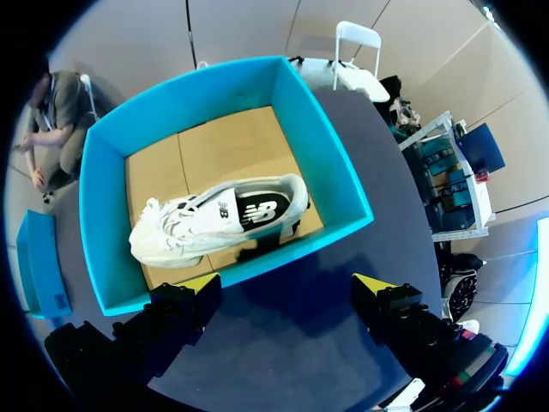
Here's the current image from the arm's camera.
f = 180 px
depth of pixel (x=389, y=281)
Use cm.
33.7
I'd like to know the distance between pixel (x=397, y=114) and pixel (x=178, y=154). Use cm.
164.2
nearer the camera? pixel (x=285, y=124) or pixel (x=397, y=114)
pixel (x=285, y=124)
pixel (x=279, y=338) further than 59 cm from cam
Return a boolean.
False
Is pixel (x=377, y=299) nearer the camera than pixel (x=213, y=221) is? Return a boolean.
True
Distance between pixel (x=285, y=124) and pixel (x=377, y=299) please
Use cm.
32.9
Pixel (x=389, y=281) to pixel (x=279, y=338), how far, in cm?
26.3
